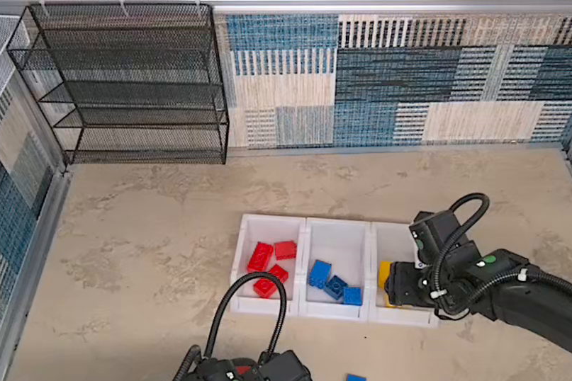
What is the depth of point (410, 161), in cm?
121.4
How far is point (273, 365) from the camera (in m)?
0.66
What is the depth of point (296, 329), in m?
0.95
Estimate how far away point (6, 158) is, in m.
1.06
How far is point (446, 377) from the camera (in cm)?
89.6
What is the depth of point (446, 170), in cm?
119.0
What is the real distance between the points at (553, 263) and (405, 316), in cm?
34.0
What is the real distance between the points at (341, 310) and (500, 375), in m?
0.28
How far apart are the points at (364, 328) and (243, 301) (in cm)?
21.7
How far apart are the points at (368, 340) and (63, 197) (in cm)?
72.3
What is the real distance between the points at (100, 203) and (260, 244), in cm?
36.9
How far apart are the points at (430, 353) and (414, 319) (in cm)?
6.6
